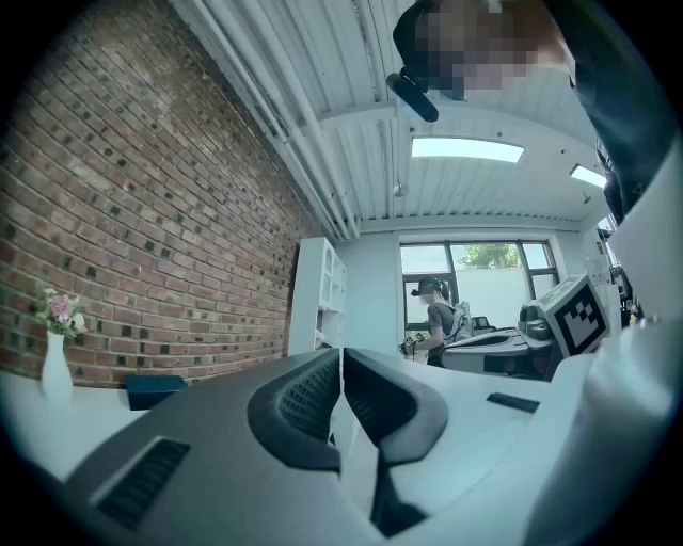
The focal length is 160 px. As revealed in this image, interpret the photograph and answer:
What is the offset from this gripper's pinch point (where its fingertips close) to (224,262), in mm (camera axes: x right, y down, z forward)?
(-707, -96, 741)

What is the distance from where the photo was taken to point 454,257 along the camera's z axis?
2796mm

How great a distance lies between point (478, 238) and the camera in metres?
2.62

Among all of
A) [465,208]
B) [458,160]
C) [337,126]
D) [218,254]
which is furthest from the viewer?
[465,208]

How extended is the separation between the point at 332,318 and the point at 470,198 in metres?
2.93

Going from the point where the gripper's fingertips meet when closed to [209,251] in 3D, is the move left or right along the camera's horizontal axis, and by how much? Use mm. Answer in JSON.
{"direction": "left", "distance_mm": 738}

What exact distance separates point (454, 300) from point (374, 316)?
59.87 inches

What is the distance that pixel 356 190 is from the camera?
230.3 centimetres

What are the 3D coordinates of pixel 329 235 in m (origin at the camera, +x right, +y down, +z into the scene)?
(-0.204, -0.607, 2.760)

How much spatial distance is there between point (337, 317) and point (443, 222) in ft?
8.04

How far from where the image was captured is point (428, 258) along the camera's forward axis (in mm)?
2843

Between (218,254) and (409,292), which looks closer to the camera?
(218,254)

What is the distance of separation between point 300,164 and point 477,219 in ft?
10.26

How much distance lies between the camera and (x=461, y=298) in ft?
8.39

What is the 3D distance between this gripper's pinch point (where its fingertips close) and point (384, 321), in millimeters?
2538

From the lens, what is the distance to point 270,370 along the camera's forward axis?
2.62 inches

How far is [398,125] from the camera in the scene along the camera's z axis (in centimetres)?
133.6

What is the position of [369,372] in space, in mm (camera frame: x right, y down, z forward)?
(14, 51, 71)

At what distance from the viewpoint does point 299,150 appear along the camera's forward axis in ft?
4.43

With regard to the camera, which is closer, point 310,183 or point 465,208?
point 310,183

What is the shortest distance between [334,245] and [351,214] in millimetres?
878

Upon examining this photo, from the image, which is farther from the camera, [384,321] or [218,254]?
[384,321]

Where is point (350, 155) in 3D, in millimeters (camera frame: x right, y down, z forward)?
(116, -1394, 1715)

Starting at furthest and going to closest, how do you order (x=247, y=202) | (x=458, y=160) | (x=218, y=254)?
(x=458, y=160)
(x=247, y=202)
(x=218, y=254)

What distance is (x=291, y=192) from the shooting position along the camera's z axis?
1609 millimetres

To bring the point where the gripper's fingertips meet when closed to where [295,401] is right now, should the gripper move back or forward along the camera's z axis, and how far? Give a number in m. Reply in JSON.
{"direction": "back", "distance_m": 0.054}

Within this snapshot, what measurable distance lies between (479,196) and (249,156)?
3.23m
